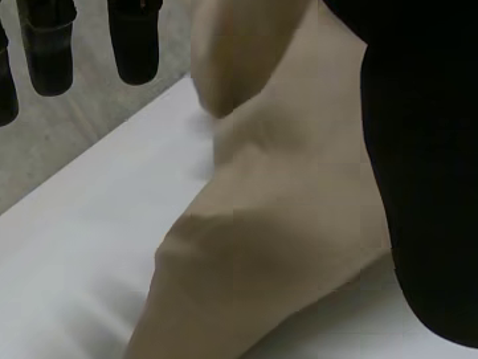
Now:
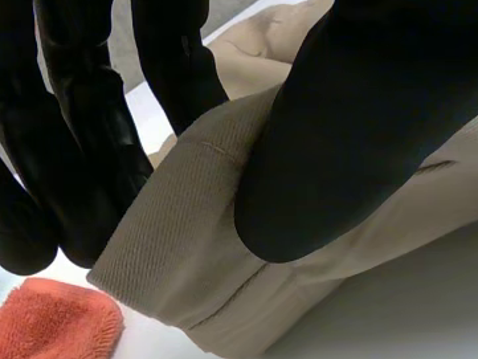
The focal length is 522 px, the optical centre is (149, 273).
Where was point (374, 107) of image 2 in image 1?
on the gripper
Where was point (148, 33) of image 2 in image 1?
moved
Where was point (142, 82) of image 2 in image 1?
[81, 154]
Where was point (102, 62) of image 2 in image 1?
moved
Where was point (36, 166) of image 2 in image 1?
moved
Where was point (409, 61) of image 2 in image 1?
on the gripper
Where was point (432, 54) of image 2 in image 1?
on the gripper
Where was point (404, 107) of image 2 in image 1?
on the gripper
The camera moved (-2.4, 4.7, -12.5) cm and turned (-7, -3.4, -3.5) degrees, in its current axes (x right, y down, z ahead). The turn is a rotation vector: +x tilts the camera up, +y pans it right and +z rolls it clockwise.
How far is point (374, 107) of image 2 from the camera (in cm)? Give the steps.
Match in image 1: it moves with the camera, so can't triangulate
Depth by eye ≈ 7.0 cm
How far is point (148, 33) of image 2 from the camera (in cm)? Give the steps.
Match in image 1: it moved, so can't triangulate
Depth by eye ≈ 14.3 cm
